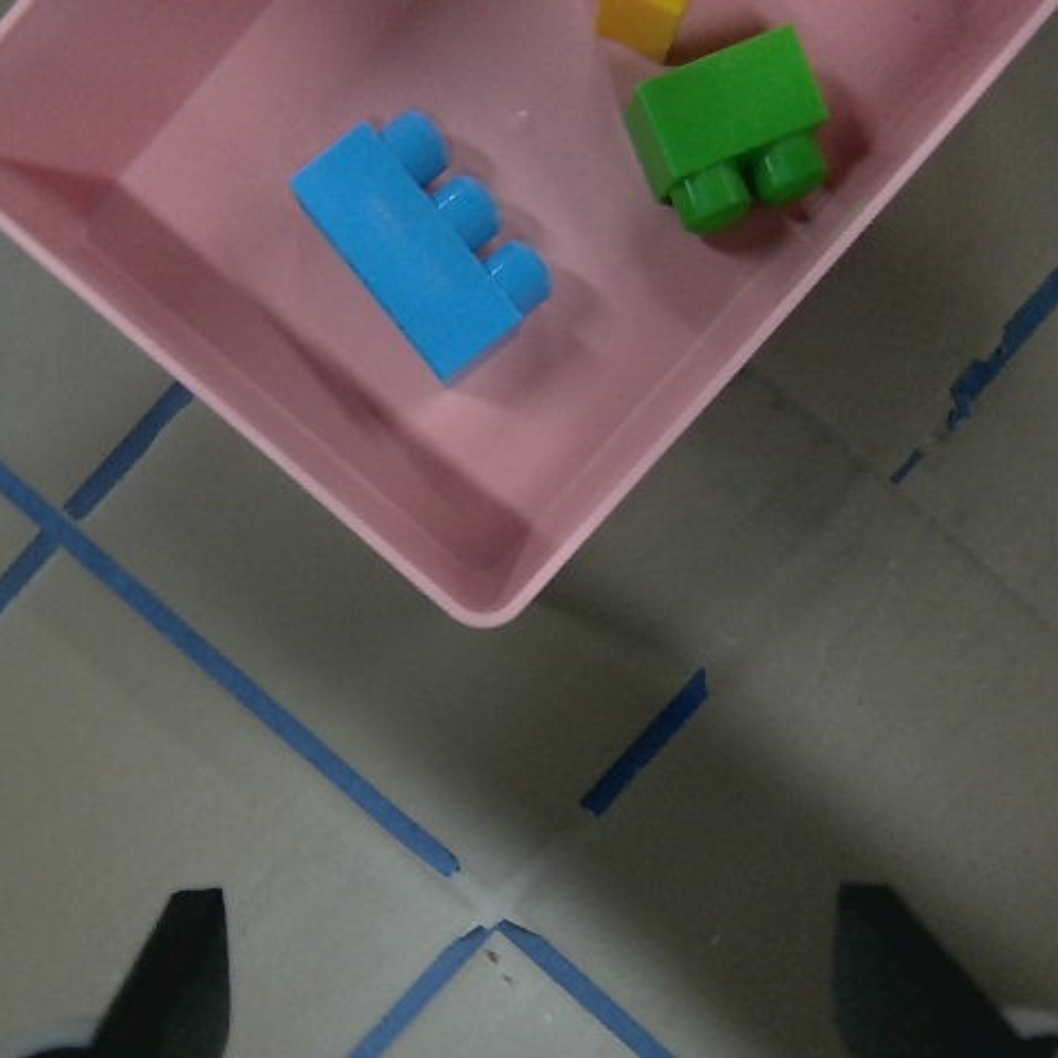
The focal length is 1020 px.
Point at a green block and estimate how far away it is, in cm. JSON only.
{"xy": [724, 126], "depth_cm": 37.5}
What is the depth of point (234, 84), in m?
0.409
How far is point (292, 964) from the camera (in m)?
0.418
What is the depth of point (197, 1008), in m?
0.128
